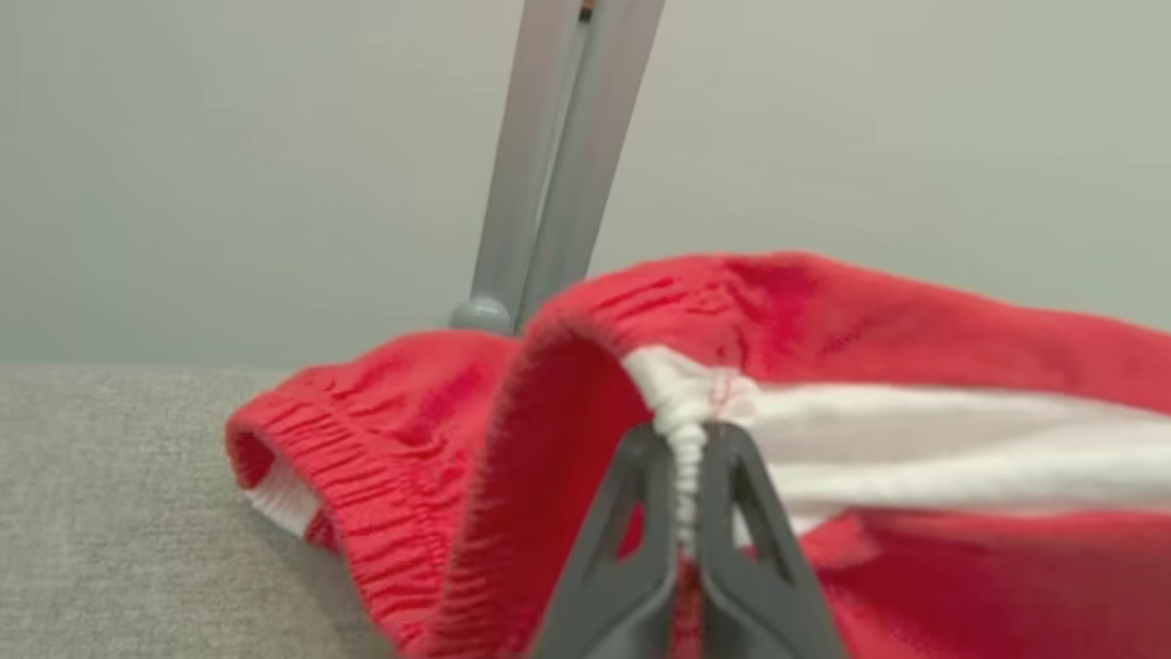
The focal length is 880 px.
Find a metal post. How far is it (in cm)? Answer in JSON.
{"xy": [587, 38], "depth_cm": 50.5}
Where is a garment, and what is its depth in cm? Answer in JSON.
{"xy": [1130, 544], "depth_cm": 11.7}
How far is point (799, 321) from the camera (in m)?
0.116
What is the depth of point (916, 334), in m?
0.117
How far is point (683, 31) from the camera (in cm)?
51.8
